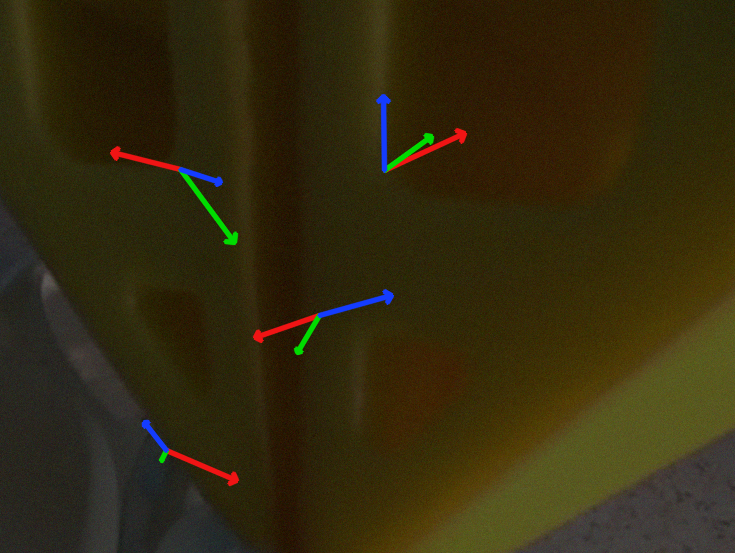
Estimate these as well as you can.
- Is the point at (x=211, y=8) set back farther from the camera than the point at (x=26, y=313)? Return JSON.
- {"result": false}
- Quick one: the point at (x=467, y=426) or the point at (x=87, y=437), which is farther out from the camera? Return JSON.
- {"result": "point at (x=87, y=437)"}
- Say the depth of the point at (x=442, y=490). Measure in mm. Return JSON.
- {"result_mm": 44}
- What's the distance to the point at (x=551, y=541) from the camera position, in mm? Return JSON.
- {"result_mm": 348}
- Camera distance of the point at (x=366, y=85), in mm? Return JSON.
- {"result_mm": 42}
